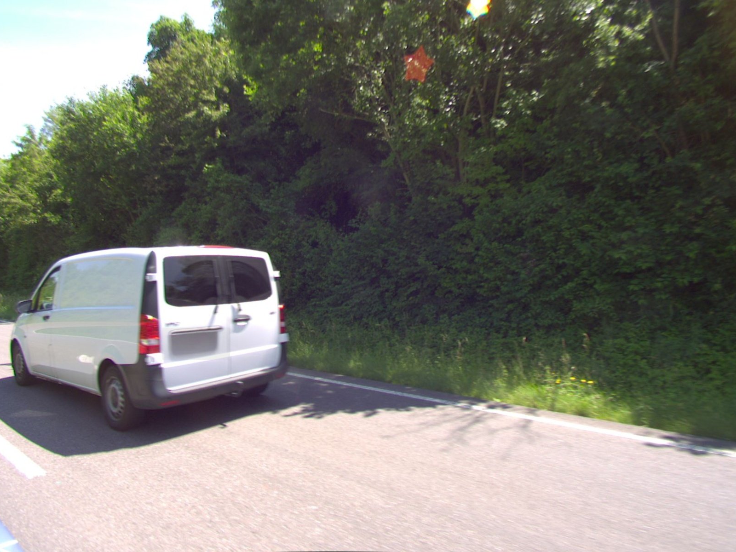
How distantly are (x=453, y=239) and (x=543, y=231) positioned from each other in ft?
7.73

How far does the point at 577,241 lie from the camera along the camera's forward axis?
360 inches

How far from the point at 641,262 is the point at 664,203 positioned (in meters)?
1.13

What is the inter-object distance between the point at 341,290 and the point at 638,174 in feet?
24.8

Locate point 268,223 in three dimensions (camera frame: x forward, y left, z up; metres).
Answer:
(18.01, 3.99, 2.01)

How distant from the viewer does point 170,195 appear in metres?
21.1

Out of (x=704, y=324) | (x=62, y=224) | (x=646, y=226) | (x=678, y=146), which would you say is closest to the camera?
(x=704, y=324)

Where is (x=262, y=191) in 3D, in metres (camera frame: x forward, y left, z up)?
(17.02, 4.00, 3.10)

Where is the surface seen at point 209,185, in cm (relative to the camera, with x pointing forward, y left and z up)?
(1807, 638, 356)

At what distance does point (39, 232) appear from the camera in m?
29.3

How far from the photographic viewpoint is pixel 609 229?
8.97m

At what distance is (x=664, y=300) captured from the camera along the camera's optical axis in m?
8.48

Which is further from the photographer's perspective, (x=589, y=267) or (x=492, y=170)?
(x=492, y=170)

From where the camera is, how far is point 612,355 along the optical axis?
842 cm

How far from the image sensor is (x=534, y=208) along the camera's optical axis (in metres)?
9.02

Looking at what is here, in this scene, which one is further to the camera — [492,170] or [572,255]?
[492,170]

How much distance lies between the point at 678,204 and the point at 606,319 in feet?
7.73

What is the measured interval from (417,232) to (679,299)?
209 inches

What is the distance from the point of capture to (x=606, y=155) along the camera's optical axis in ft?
30.7

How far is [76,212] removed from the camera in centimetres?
2758

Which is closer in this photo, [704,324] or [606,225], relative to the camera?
[704,324]

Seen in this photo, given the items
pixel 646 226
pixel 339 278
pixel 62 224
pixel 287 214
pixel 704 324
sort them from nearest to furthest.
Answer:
pixel 339 278
pixel 704 324
pixel 646 226
pixel 287 214
pixel 62 224

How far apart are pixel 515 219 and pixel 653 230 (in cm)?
256
